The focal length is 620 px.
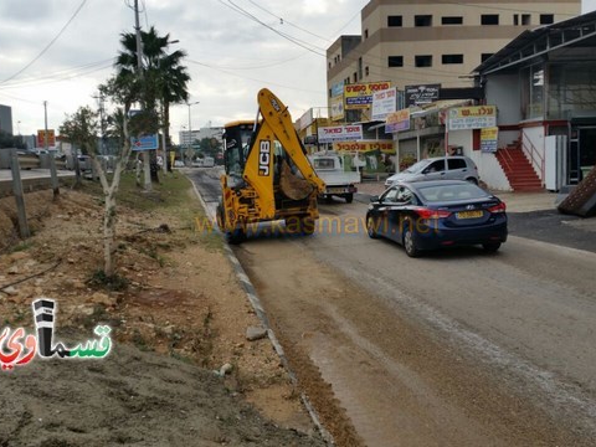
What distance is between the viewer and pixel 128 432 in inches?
139

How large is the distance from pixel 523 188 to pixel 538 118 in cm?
373

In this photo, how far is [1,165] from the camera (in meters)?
11.9

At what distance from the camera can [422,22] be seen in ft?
227

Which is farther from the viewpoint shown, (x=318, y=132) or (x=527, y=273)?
(x=318, y=132)

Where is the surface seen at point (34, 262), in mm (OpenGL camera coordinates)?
(-3643, -541, -8731)

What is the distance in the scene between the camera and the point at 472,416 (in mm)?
4723

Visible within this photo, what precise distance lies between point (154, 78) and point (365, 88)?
37378 millimetres

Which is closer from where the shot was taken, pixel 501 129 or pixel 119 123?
pixel 119 123

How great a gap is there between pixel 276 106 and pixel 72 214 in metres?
5.64

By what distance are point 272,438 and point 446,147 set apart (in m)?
31.7

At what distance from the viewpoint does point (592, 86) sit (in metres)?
29.4

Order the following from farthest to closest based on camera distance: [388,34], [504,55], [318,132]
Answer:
1. [388,34]
2. [318,132]
3. [504,55]

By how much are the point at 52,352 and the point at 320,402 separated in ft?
6.92

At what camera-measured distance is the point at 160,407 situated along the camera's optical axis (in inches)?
161

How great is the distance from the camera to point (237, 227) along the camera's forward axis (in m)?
14.3

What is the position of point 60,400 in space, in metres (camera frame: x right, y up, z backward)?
(-1.44, -1.07, -3.82)

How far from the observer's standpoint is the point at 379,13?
66.6m

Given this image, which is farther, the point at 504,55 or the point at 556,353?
the point at 504,55

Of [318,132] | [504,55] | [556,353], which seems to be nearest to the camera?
[556,353]

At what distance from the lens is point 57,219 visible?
14010 mm

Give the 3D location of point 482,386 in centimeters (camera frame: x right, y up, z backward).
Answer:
(158, -140, -528)

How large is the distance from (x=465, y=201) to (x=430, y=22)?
62.5 m
